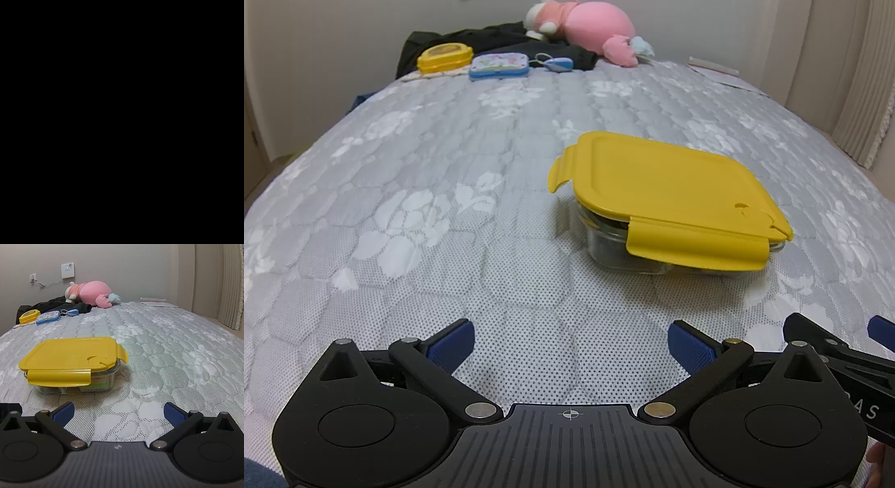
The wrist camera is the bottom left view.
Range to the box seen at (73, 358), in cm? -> 23.7
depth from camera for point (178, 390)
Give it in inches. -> 10.1
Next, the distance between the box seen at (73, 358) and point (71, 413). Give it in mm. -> 140
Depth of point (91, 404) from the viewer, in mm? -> 234
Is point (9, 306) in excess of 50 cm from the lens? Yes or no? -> yes
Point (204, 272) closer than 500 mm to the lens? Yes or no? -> no
